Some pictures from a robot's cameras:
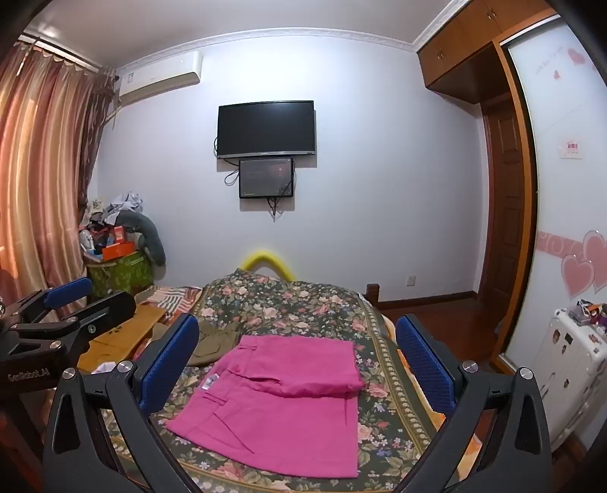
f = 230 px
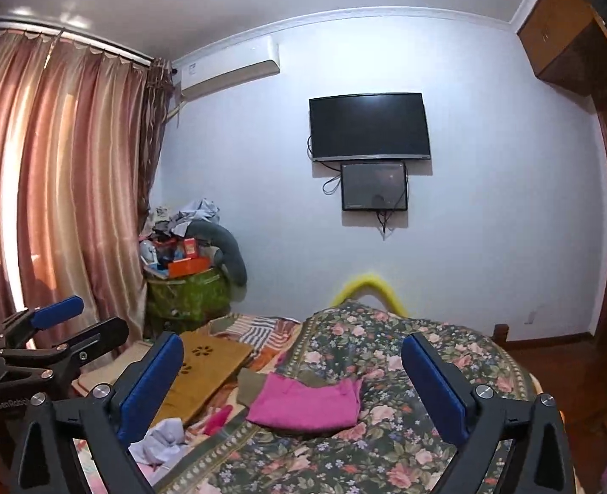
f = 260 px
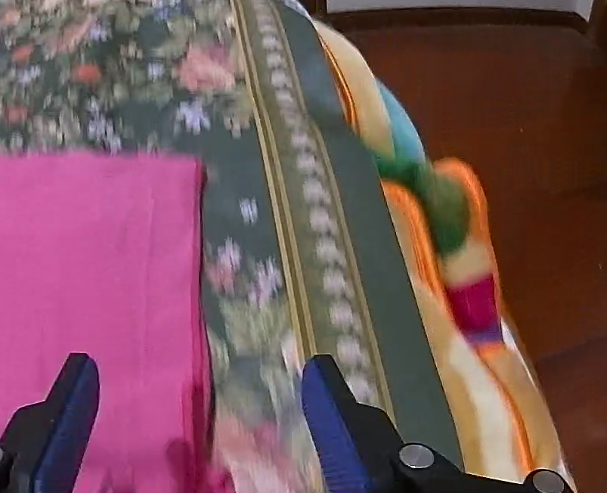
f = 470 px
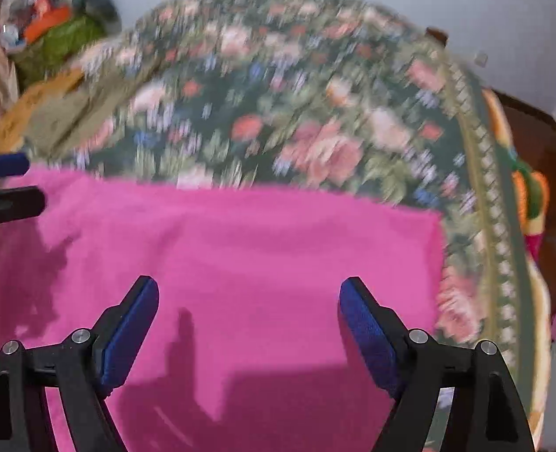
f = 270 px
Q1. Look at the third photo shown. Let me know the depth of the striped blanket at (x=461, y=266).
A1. 0.26 m.

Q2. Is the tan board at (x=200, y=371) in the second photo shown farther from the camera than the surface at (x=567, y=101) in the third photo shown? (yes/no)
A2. No.

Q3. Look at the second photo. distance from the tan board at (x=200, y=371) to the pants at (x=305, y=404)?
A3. 0.39 m.

